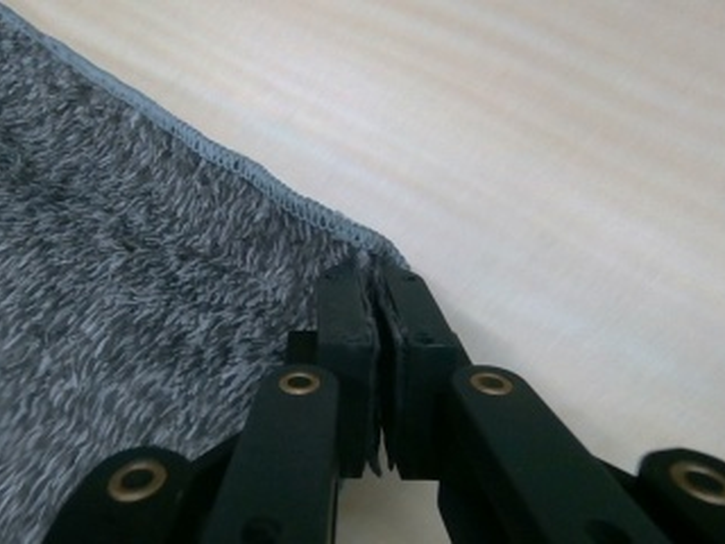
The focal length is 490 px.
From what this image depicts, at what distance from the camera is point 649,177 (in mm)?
153

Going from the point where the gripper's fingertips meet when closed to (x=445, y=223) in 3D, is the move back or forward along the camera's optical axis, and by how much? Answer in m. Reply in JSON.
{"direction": "forward", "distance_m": 0.033}

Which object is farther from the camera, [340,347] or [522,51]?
[522,51]

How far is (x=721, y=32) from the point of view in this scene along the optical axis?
0.174m

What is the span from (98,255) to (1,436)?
1.88 inches

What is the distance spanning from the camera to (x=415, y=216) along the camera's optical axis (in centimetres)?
14.6

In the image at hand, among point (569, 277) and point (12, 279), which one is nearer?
point (12, 279)

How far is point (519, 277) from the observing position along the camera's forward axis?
0.463 ft

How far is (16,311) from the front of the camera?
4.32 inches

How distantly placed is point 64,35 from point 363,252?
140 mm

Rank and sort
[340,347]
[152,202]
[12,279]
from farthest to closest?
[152,202]
[12,279]
[340,347]

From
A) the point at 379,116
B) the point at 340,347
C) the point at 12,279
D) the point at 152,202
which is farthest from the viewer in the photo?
the point at 379,116

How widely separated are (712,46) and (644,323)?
0.337 feet

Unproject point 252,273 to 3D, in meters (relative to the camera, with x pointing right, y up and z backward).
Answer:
(-0.028, 0.000, -0.125)

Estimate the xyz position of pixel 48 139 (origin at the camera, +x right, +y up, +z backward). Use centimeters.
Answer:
(-10.0, 4.2, -14.9)

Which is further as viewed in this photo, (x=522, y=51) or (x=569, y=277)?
(x=522, y=51)

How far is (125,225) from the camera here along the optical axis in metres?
0.131

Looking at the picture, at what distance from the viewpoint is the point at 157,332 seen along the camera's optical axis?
0.110 metres

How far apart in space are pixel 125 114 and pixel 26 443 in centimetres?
10.4

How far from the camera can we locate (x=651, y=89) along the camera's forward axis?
0.541 feet

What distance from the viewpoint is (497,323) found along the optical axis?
5.37 inches

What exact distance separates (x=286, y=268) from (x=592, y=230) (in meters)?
0.089

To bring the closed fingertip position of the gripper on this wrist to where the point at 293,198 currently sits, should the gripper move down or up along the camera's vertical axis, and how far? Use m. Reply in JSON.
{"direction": "up", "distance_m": 0.026}

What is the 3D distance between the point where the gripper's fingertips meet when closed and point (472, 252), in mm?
45

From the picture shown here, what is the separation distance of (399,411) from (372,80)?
120 mm

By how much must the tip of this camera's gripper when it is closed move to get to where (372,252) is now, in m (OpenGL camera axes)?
(0.003, 0.011, -0.010)

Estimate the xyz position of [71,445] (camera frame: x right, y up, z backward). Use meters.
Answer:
(-0.058, -0.035, -0.093)
